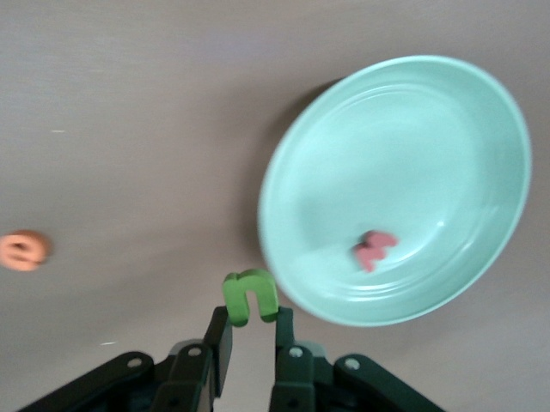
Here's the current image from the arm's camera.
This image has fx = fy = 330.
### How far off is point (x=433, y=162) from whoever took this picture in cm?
24.7 centimetres

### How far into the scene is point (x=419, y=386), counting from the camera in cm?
34.2 centimetres

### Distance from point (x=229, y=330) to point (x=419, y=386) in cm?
28.6 centimetres

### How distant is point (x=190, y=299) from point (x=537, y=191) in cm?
30.2 centimetres

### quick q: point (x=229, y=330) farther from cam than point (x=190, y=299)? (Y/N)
N

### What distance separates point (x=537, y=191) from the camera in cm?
28.0 centimetres

